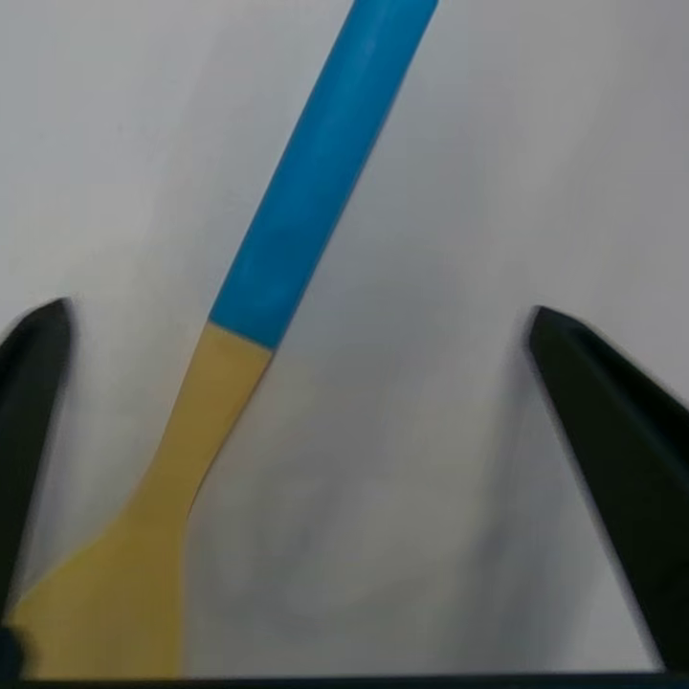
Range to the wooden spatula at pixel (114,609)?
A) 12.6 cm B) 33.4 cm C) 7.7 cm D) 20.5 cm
A
